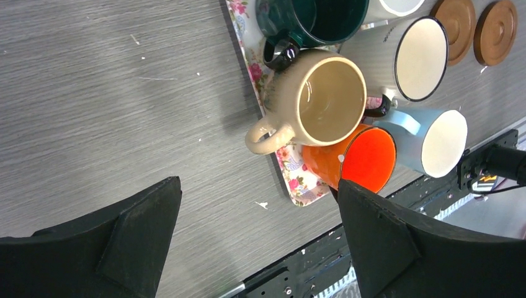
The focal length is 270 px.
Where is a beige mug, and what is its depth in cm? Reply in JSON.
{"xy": [314, 93], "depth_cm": 31.9}
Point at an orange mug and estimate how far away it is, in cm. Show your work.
Location: (358, 161)
Edge pixels: (303, 153), (395, 160)
Apparent span = √((395 − 303)² + (160 − 153)²) = 92 px
Actual span ≈ 11.2 cm
Depth = focal length × actual span / apparent span = 270 × 11.2 / 92 = 32.9 cm
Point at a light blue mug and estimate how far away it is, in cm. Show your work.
Location: (428, 130)
Edge pixels: (417, 171), (421, 108)
Apparent span = √((421 − 417)² + (171 − 108)²) = 63 px
Actual span ≈ 7.5 cm
Depth = focal length × actual span / apparent span = 270 × 7.5 / 63 = 32.1 cm
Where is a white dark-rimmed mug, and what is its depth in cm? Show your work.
Location: (399, 51)
Edge pixels: (388, 25), (407, 98)
Apparent span = √((407 − 388)² + (98 − 25)²) = 75 px
Actual span ≈ 8.1 cm
Depth = focal length × actual span / apparent span = 270 × 8.1 / 75 = 29.2 cm
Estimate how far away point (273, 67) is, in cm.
26.3
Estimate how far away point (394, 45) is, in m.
0.27
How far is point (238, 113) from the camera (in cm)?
32.2
